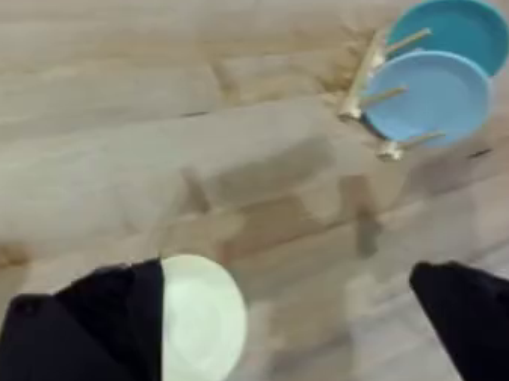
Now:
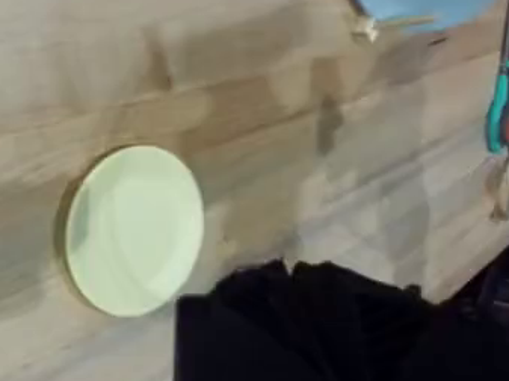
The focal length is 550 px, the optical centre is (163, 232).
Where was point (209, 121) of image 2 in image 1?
[245, 234]
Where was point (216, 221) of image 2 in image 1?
[261, 317]
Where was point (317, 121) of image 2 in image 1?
[355, 230]
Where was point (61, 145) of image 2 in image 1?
[120, 257]
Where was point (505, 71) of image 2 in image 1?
out of view
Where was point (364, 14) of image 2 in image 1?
[385, 139]
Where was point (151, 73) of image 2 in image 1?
[190, 200]
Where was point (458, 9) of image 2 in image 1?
[464, 124]
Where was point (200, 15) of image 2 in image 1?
[228, 156]
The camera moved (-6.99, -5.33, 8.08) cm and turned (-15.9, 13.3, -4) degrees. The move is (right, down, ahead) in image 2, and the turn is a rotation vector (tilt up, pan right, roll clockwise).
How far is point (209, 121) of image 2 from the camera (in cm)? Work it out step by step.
Same point in image 1: (245, 234)
Lens distortion: small
Without the rotation = (245, 234) rotated by (15.9, -13.3, 4) degrees = (122, 79)
Disparity in x = 122 − 209 = -87 px
Pixels from centre = 122 − 163 = -41 px
Depth = (focal length × move right − pixels from centre × move ahead) ÷ disparity = (550 × (-6.99) − (-41) × 8.08) ÷ (-87) = (-3844.5 − (-331.28)) ÷ (-87) = -3513.22 ÷ (-87) = 40.4 cm
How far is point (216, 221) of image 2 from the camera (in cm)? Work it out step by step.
Same point in image 1: (261, 317)
Lens distortion: small
Without the rotation = (261, 317) rotated by (15.9, -13.3, 4) degrees = (131, 165)
Disparity in x = 131 − 216 = -85 px
Pixels from centre = 131 − 163 = -32 px
Depth = (focal length × move right − pixels from centre × move ahead) ÷ disparity = (550 × (-6.99) − (-32) × 8.08) ÷ (-85) = (-3844.5 − (-258.56)) ÷ (-85) = -3585.94 ÷ (-85) = 42.2 cm
